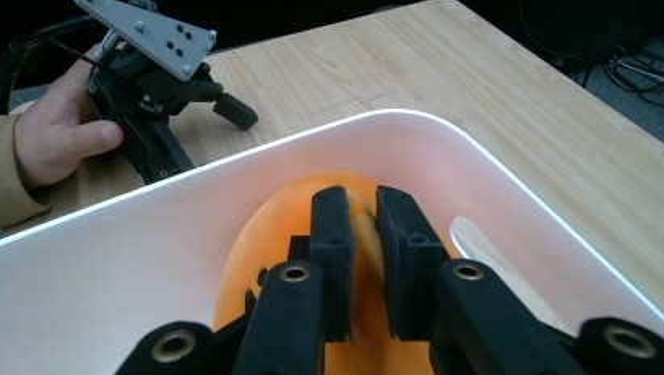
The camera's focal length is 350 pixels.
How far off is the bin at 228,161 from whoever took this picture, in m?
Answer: 0.143 m
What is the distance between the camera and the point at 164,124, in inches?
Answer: 10.9 in
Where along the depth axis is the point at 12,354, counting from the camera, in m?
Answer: 0.159 m
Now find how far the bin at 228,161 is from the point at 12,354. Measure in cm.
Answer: 13.6 cm
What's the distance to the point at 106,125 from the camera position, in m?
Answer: 0.248 m
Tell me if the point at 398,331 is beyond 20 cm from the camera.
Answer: no
